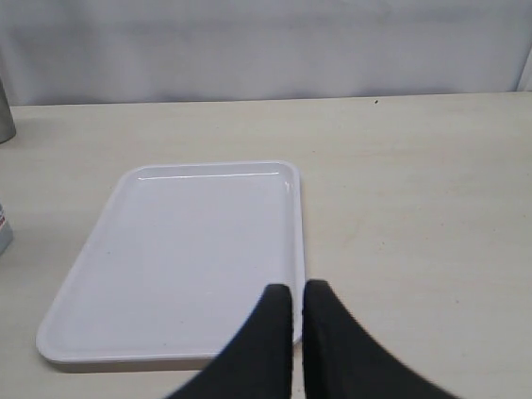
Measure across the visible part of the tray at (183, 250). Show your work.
Real size ≈ 19.6 cm
Edge pixels: (73, 267), (303, 257)
Size in pixels = √((303 − 73)² + (267 − 257)²) = 230 px
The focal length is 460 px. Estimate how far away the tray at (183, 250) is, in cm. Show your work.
Depth = focal length × real size ÷ size in pixels = 460 × 19.6 ÷ 230 = 39.2 cm
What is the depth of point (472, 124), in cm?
63.6
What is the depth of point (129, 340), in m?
0.346
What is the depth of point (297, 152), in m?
0.586
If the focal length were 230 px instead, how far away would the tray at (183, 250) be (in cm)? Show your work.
Depth = focal length × real size ÷ size in pixels = 230 × 19.6 ÷ 230 = 19.6 cm
